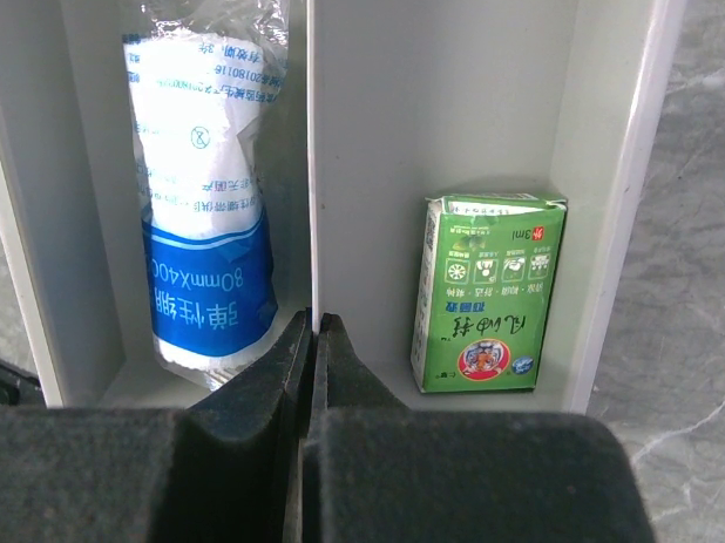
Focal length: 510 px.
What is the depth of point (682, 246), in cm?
25.0
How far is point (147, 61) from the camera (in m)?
0.105
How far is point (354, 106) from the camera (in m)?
0.137
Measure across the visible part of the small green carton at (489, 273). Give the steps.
True size ≈ 5.7 cm
Edge pixels: (476, 390), (498, 195)
Size in the image = √((498 − 476)² + (390 − 195)²) = 196 px
